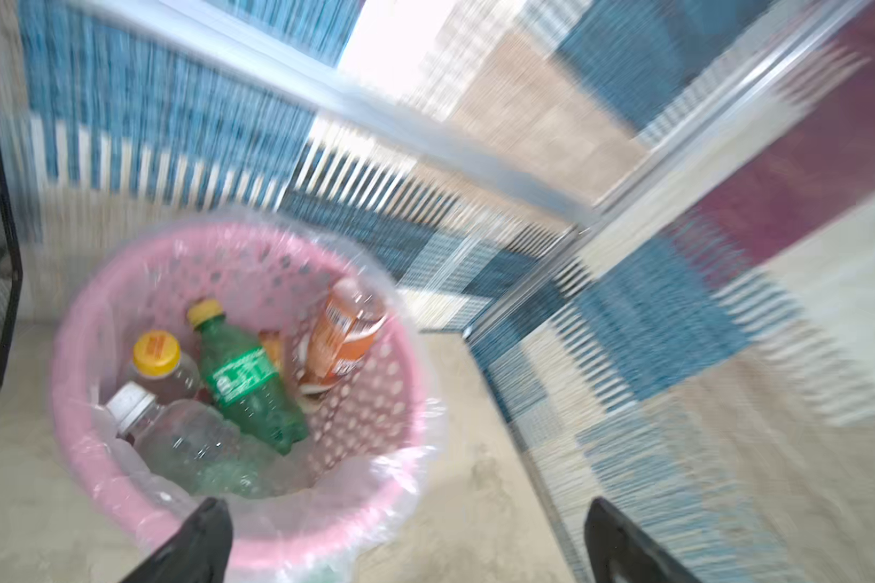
Q: Regardless of apparent size in the photo, which is smaller, the yellow cap at (156, 350) or the green bottle at (255, 403)?
A: The yellow cap.
Q: Where the green bottle at (255, 403) currently is, that's where the yellow cap at (156, 350) should go; what's the move in the camera's left/right, up/down and forward/back directions? Measure in millimeters.
A: Right by 49 millimetres, then down by 52 millimetres, then forward by 61 millimetres.
Q: Ignoring horizontal offset, is the yellow cap at (156, 350) down or up from the pink bin at (252, 259) in the frame?
A: Down.
Q: right or left: to end up in the horizontal centre of the frame, which way does the pink bin at (252, 259) move?
A: Right.
